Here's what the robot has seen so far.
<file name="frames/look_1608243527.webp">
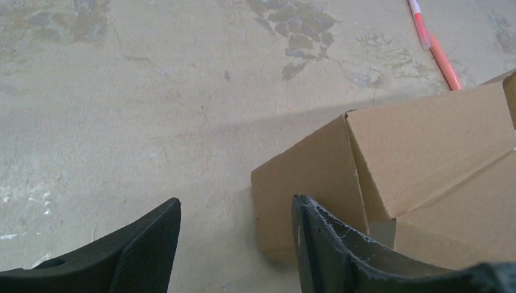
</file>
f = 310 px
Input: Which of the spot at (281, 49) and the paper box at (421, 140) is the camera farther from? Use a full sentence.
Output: Of the spot at (281, 49) and the paper box at (421, 140), the more remote from the camera is the spot at (281, 49).
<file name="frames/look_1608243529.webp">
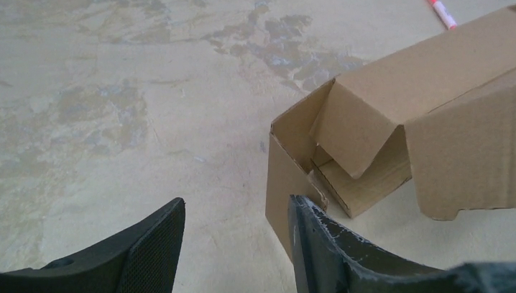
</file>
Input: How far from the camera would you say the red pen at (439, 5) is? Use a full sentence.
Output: The picture puts the red pen at (439, 5) at a depth of 15.3 inches.
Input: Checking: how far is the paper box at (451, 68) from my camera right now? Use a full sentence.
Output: From the viewpoint of this photo, the paper box at (451, 68) is 7.2 inches away.
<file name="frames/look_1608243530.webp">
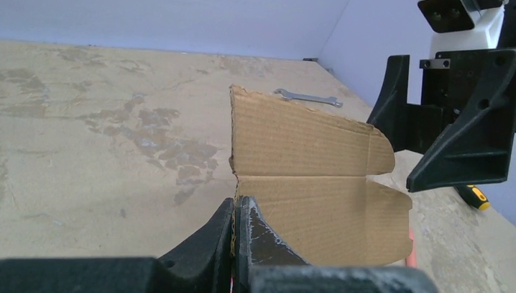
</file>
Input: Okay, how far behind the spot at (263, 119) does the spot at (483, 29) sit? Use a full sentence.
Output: The depth gap between the spot at (263, 119) and the farther spot at (483, 29) is 2.8 inches.
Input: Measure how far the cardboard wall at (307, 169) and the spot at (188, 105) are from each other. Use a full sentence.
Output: The vector from the cardboard wall at (307, 169) to the spot at (188, 105) has a length of 12.0 inches.
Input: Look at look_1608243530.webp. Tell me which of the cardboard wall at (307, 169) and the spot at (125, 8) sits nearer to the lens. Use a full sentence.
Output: Weighing the cardboard wall at (307, 169) against the spot at (125, 8) for camera distance, the nearer is the cardboard wall at (307, 169).
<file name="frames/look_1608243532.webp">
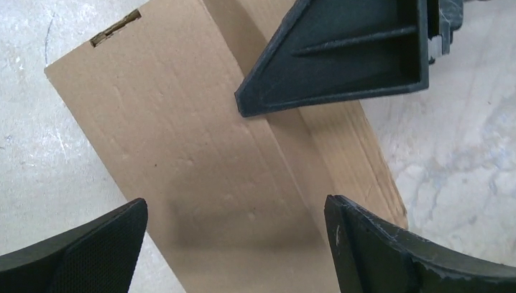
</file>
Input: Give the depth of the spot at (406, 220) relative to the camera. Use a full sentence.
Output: From the lens, the spot at (406, 220) is about 9.5 inches away.
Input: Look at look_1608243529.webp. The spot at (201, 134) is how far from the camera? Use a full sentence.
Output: As far as I can tell, the spot at (201, 134) is 10.3 inches from the camera.
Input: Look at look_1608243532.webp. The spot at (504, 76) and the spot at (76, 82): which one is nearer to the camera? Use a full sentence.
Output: Between the spot at (504, 76) and the spot at (76, 82), the one that comes first in depth is the spot at (76, 82).
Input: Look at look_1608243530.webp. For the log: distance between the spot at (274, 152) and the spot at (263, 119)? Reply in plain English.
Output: Straight-line distance, the spot at (274, 152) to the spot at (263, 119): 0.8 inches.
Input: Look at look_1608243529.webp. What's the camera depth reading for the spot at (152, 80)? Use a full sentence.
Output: The distance from the camera to the spot at (152, 80) is 11.5 inches.
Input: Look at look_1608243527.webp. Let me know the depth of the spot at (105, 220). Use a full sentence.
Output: The range from the camera to the spot at (105, 220) is 7.2 inches.
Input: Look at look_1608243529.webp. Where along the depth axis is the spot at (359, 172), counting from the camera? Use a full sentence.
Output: The distance from the camera to the spot at (359, 172) is 6.8 inches.
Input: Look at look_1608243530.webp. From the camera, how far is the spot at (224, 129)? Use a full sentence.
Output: The spot at (224, 129) is at a depth of 18.1 inches.
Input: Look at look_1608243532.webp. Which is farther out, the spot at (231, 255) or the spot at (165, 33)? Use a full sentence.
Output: Checking the spot at (231, 255) against the spot at (165, 33), the farther from the camera turns out to be the spot at (231, 255).
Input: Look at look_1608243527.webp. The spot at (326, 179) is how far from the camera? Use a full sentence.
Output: The spot at (326, 179) has a depth from the camera of 5.7 inches.
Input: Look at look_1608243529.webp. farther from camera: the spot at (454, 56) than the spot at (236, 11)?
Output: No.
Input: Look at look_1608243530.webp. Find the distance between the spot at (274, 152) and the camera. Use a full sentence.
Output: Along the camera's viewing axis, the spot at (274, 152) is 7.4 inches out.
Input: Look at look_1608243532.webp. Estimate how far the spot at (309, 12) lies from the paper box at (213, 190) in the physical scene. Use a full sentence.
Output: distance from the paper box at (213, 190) to the spot at (309, 12) is roughly 3.7 inches
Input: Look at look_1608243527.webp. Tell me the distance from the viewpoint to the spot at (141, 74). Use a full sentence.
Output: The depth of the spot at (141, 74) is 9.1 inches.
